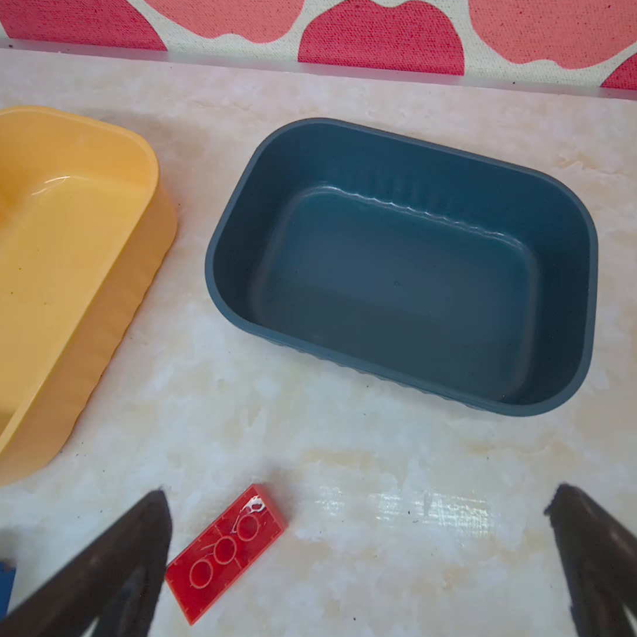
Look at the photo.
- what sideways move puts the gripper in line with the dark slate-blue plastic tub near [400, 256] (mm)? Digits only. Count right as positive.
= +36
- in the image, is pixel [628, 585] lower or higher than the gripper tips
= lower
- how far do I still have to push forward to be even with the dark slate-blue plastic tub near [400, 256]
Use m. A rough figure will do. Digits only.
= 0.24
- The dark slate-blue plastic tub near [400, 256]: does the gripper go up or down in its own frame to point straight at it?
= down
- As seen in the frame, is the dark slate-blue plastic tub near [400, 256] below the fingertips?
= no
